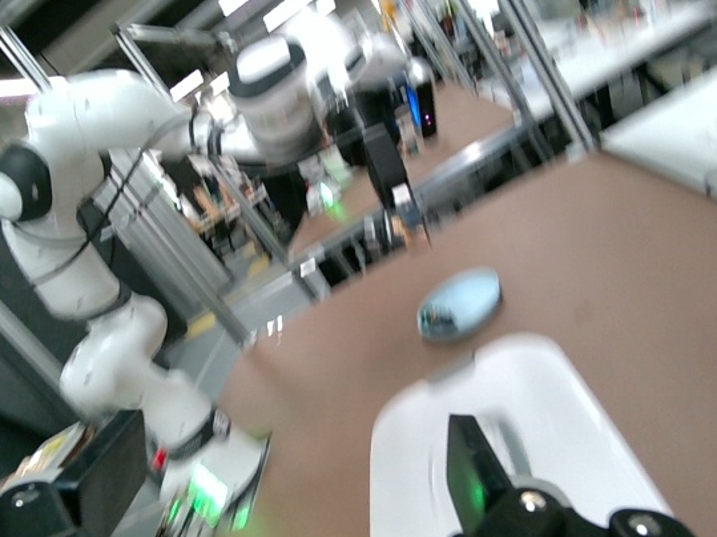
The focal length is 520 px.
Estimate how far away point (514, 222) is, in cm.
122.2
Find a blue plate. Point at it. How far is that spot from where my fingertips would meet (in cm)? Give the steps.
Where the fingertips would meet: pixel (300, 424), depth: about 16.4 cm
Blue plate: pixel (466, 301), depth: about 102.5 cm
Forward = object depth - fingertip depth = 102.5 - 16.4 = 86.1 cm
Right of the fingertips: about 27.3 cm
Down from the fingertips: about 6.7 cm
Total distance = sqrt(forward^2 + right^2 + down^2) = sqrt(86.1^2 + 27.3^2 + 6.7^2) = 90.6 cm
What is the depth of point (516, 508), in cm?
10.2
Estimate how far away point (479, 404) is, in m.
0.74
